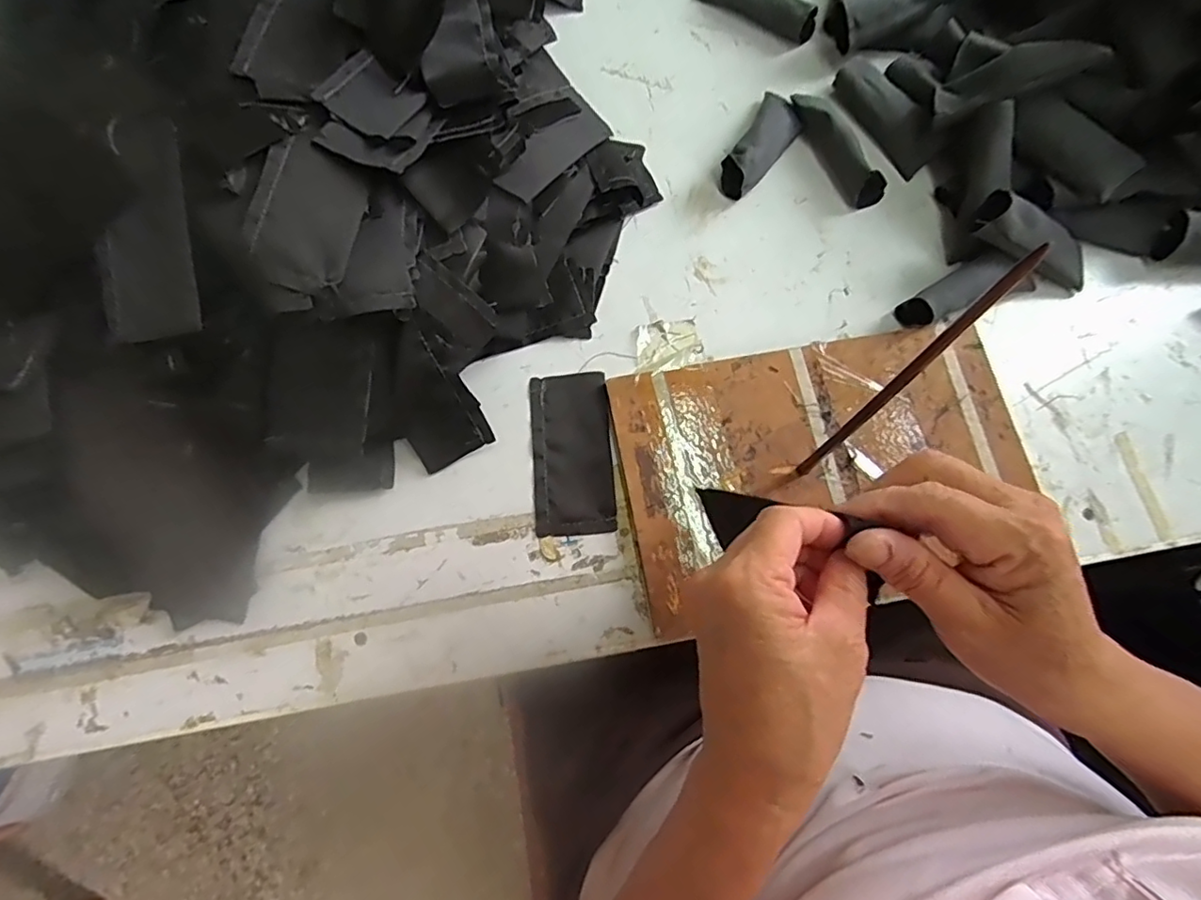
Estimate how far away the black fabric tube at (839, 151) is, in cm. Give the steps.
Endpoints: (801, 94), (875, 204)
Physical size ≈ 10.6 cm
Size in pixels = √((875 − 801)² + (204 − 94)²) = 133 px
Focal length ≈ 580 px
Distance = focal length × physical size ÷ size in pixels = 580 × 10.6 ÷ 133 = 46.2 cm
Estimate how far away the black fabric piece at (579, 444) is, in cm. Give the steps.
Endpoints: (570, 373), (578, 535)
Physical size ≈ 11.3 cm
Size in pixels = √((578 − 570)² + (535 − 373)²) = 162 px
Distance = focal length × physical size ÷ size in pixels = 580 × 11.3 ÷ 162 = 40.5 cm
